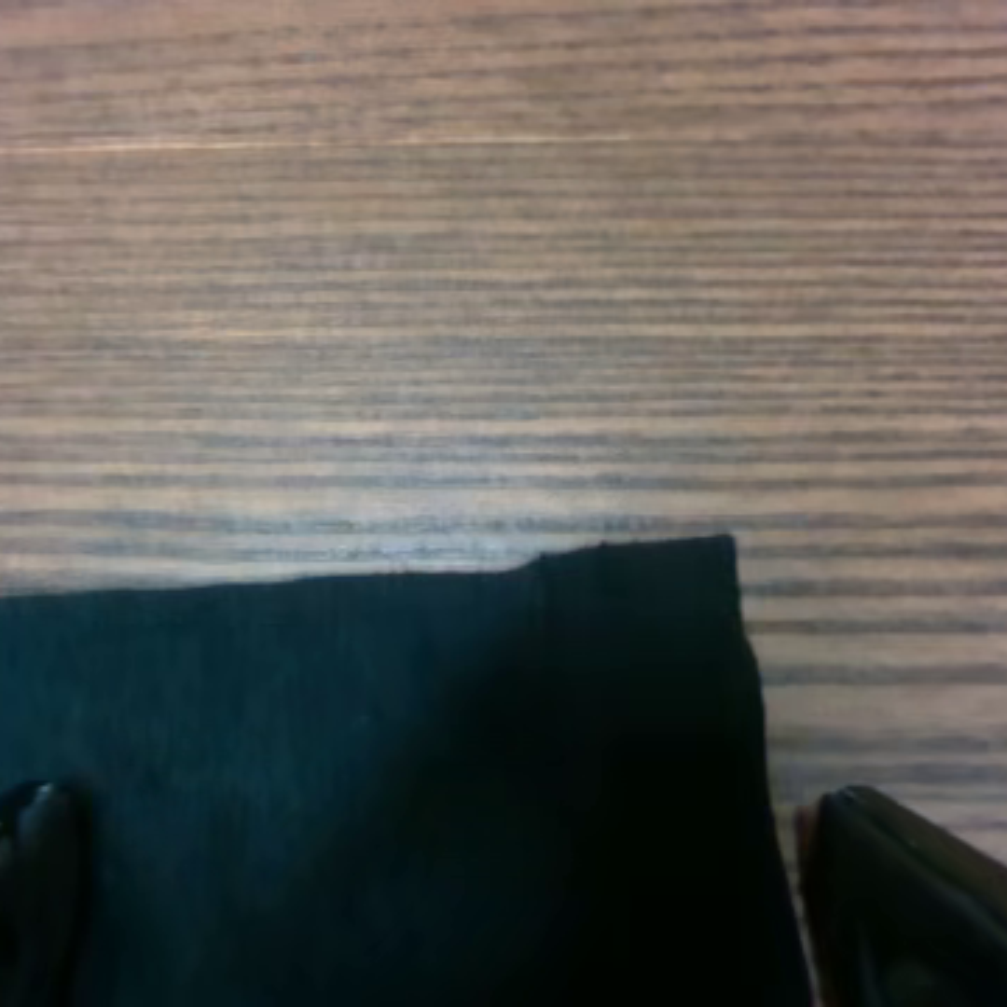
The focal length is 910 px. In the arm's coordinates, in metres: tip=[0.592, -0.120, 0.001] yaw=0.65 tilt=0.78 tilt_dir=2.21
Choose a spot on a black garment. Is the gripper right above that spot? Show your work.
Black garment: pixel (423, 770)
Going straight down, the gripper lands at: (440, 832)
Gap right in the picture ≈ -0.002 m
Gap up in the picture ≈ 0.006 m
Picture right, in the arm's axes = (cos(yaw), sin(yaw)) = (cos(0.65), sin(0.65)) = (0.796, 0.605)
Picture up, in the arm's axes = (-sin(yaw), cos(yaw)) = (-0.605, 0.796)
Move = gap right * picture right + gap up * picture up = -0.002 * (0.796, 0.605) + 0.006 * (-0.605, 0.796) = (-0.005, 0.004) m
New position = tip + move = (0.592, -0.120) + (-0.005, 0.004) = (0.587, -0.116) m
Length of the move = sqrt((-0.005)^2 + 0.004^2) = 0.006 m
Lined up (within 0.02 m)? 0.006 < 0.02, so yes
